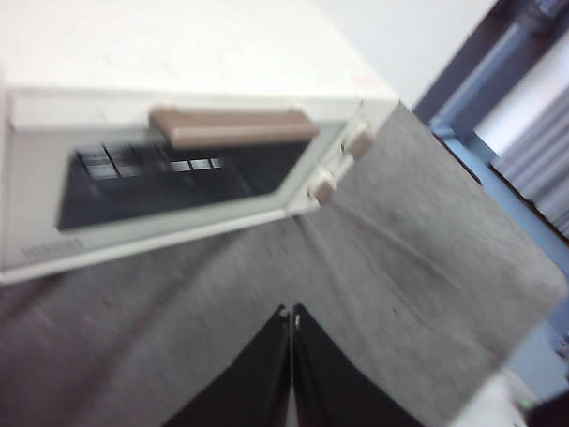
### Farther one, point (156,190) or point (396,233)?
Point (396,233)

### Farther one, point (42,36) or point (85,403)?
Point (85,403)

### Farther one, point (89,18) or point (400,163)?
Point (400,163)

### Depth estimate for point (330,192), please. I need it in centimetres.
Approx. 50.3 cm

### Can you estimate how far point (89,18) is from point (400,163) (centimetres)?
Approx. 66.3 cm

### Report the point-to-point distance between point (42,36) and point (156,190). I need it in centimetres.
Approx. 13.5 cm

